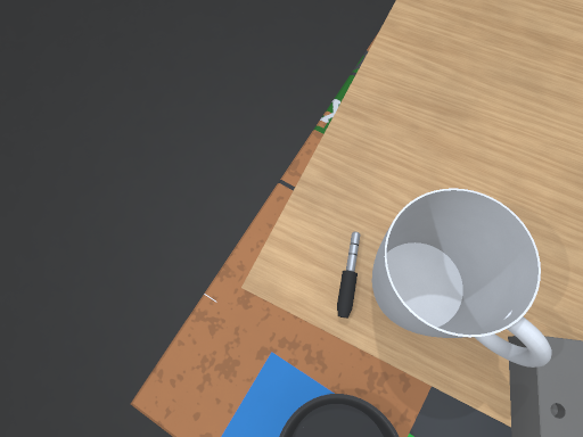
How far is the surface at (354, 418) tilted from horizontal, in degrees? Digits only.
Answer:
0
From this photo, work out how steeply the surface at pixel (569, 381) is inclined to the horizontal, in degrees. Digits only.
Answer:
0
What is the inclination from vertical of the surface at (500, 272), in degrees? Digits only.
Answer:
2
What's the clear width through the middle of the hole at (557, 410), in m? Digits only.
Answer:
0.008
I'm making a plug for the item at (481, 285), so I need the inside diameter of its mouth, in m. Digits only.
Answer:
0.073
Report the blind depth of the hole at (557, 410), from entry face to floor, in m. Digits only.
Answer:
0.007
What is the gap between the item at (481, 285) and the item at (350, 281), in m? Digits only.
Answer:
0.010
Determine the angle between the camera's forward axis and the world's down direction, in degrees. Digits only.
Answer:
19
